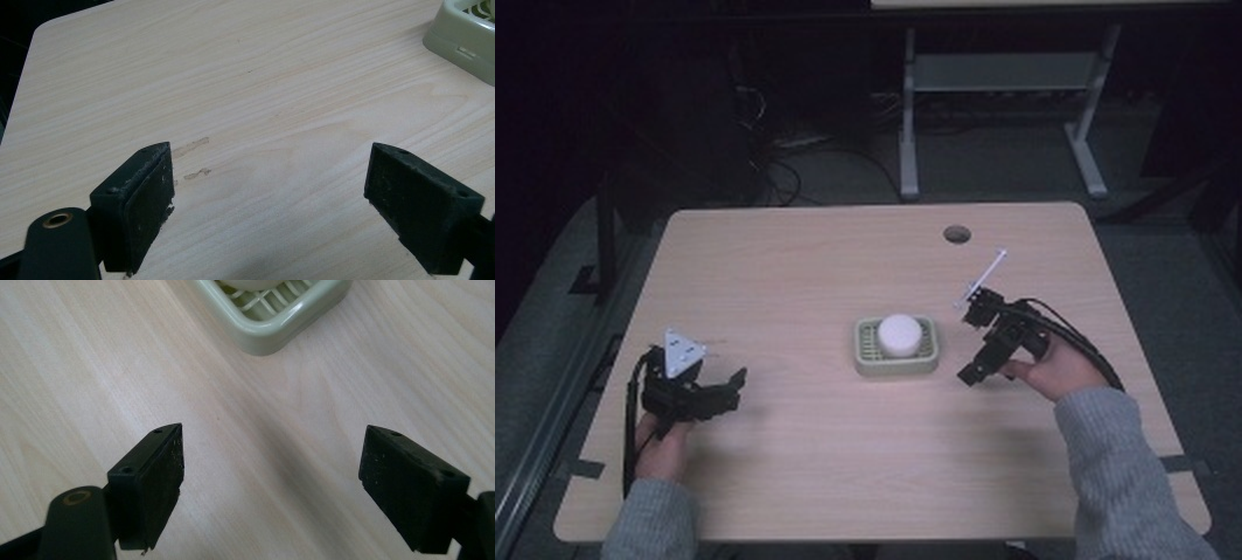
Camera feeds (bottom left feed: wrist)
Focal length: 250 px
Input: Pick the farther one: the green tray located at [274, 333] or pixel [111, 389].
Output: pixel [111, 389]
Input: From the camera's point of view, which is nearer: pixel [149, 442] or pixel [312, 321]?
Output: pixel [149, 442]
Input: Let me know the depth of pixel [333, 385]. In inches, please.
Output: roughly 6.3 inches
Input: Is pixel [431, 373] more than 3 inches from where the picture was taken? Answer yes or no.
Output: yes
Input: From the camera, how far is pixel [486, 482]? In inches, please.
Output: roughly 6.1 inches
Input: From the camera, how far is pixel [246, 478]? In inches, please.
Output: roughly 6.4 inches
